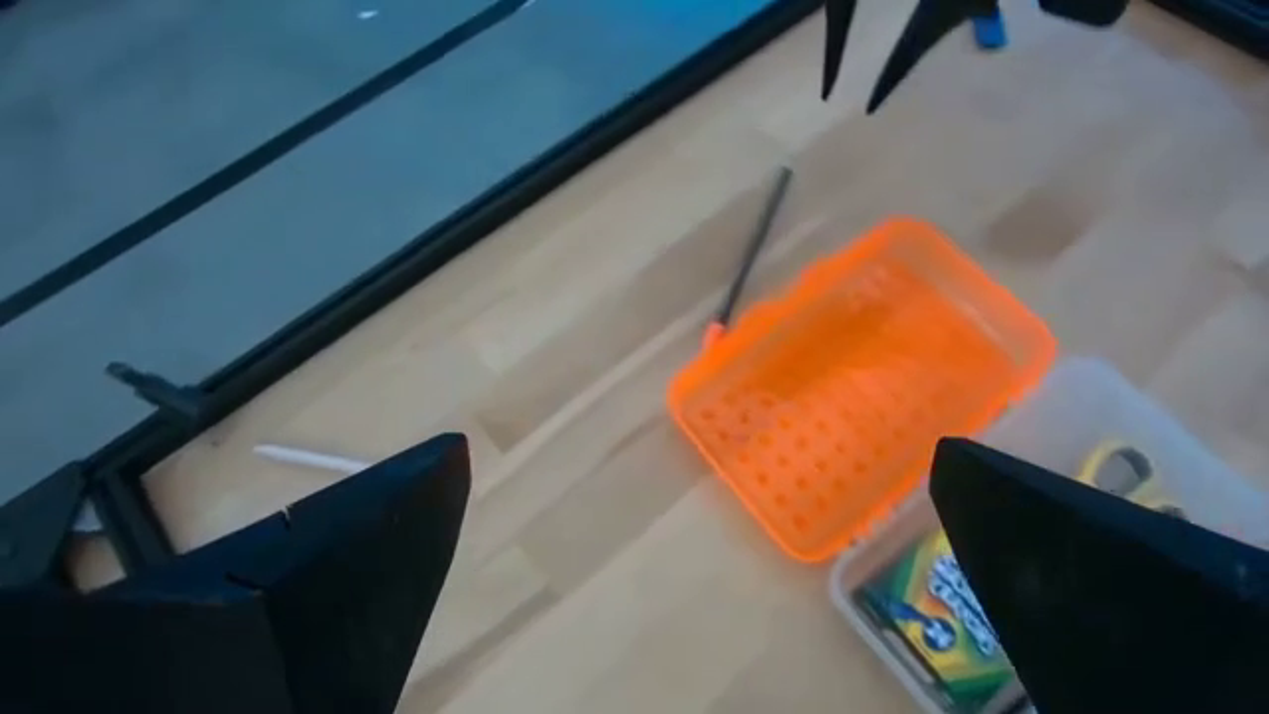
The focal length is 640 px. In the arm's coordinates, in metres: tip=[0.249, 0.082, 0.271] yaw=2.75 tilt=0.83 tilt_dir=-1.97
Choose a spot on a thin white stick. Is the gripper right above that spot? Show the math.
Thin white stick: at (310, 457)
Going straight down, the gripper lands at: (659, 632)
Error right in the image ≈ -0.222 m
Error up in the image ≈ 0.104 m
Image right, in the arm's axes = (cos(yaw), sin(yaw)) = (cos(2.75), sin(2.75)) = (-0.924, 0.382)
Image up, in the arm's axes = (-sin(yaw), cos(yaw)) = (-0.382, -0.924)
Move = error right × image right + error up × image up = -0.222 × (-0.924, 0.382) + 0.104 × (-0.382, -0.924) = (0.165, -0.181) m
Target = tip + move = (0.249, 0.082) + (0.165, -0.181) = (0.414, -0.099) m
Distance to move = √(0.165² + (-0.181)²) = 0.245 m
Lined up (within 0.02 m)? 0.245 ≥ 0.02, so no
